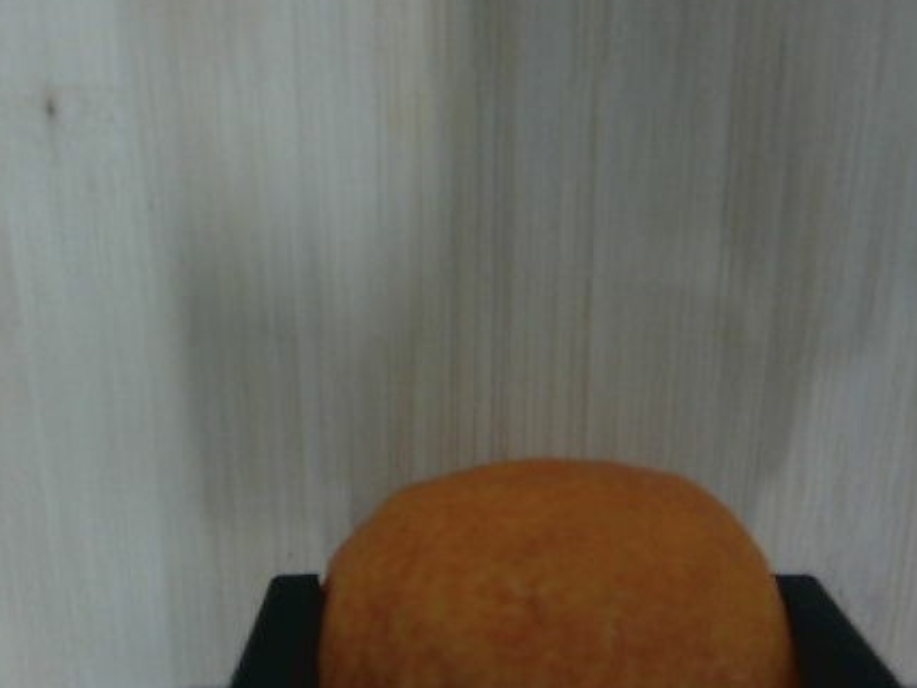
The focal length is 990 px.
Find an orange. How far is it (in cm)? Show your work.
Location: (534, 616)
Edge pixels: (324, 618), (785, 618)
Span in the image = 785 - 324 = 461 px
True span ≈ 6.2 cm
Distance from the camera = focal length · true span / span in the image = 990 · 6.2 / 461 = 13.3 cm
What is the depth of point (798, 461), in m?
0.18
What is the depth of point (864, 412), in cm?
18.3
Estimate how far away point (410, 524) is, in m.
0.14
